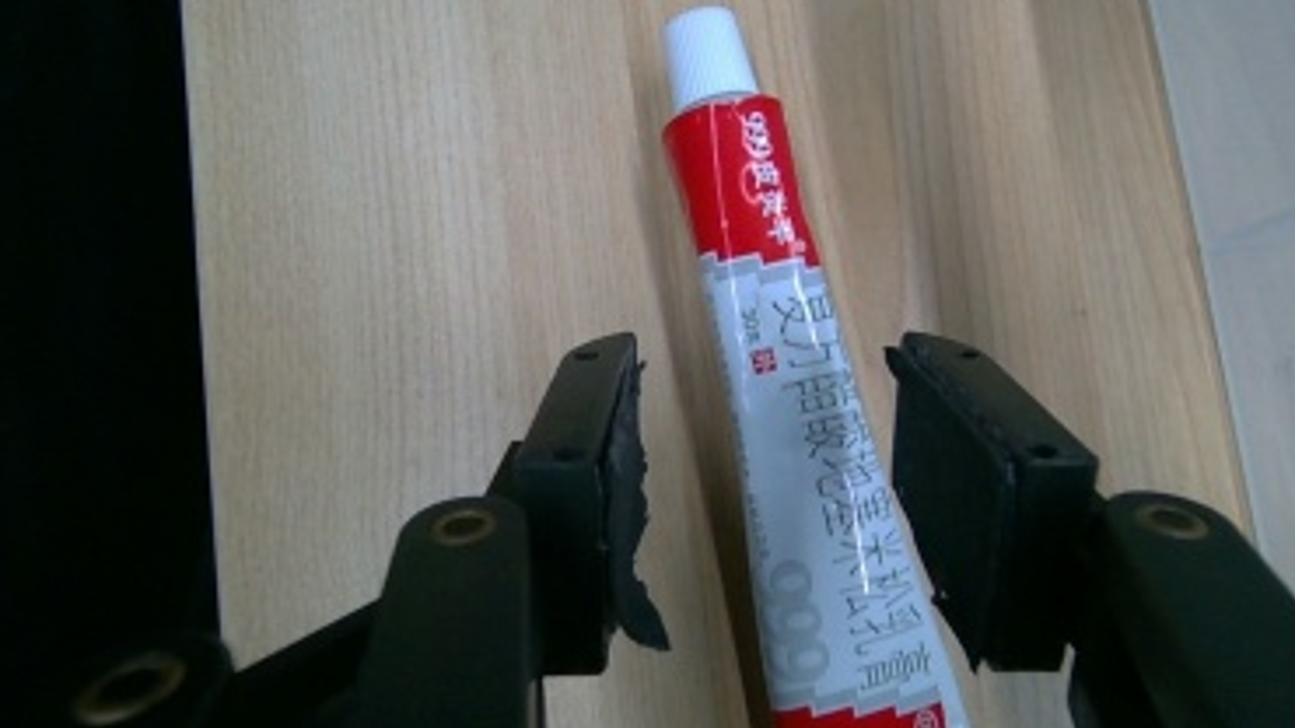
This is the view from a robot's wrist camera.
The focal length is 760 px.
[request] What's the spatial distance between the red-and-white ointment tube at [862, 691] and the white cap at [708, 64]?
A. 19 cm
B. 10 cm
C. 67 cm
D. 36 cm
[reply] B
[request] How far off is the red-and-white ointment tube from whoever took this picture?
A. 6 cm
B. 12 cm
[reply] B
